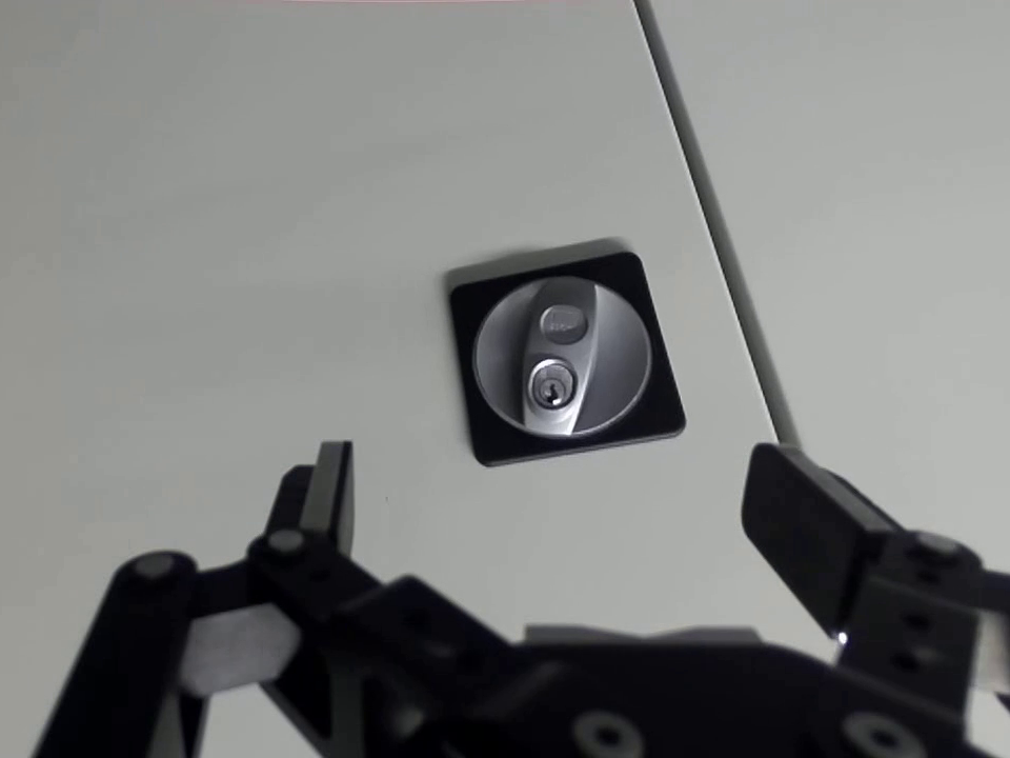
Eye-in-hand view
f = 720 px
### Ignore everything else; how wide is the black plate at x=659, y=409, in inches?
3.5 inches.

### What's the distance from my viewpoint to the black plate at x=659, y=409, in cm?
29.6 centimetres.

